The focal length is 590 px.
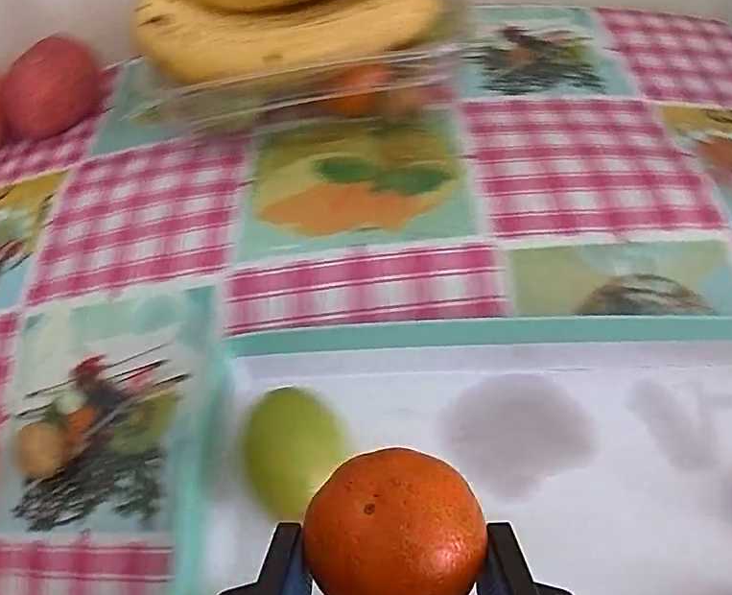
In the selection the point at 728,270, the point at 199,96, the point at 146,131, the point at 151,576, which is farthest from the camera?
the point at 146,131

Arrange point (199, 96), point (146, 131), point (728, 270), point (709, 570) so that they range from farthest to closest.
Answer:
point (146, 131), point (199, 96), point (728, 270), point (709, 570)

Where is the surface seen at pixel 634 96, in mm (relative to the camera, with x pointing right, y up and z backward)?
(166, 133, -331)

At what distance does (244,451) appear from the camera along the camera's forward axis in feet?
0.622

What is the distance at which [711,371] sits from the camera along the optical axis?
215 mm

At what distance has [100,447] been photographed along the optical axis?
0.760ft

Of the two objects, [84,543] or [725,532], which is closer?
[725,532]

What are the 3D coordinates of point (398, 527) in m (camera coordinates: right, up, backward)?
(0.005, -0.039, -0.095)

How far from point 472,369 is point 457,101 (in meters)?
0.184

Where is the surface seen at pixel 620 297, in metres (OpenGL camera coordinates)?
(0.110, 0.003, -0.239)

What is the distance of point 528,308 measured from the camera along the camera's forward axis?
240mm

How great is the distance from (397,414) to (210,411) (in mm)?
71

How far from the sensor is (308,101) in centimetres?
31.8

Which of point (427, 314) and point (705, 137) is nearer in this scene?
point (427, 314)

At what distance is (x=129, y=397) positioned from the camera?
244 mm

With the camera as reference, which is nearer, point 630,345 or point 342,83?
point 630,345

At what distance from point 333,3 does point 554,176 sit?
15.8cm

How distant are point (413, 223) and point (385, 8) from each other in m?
0.122

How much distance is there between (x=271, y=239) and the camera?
276 mm

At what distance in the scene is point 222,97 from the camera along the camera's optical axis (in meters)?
0.290

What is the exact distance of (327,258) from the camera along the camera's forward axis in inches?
10.44

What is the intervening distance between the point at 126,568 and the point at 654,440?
213 millimetres
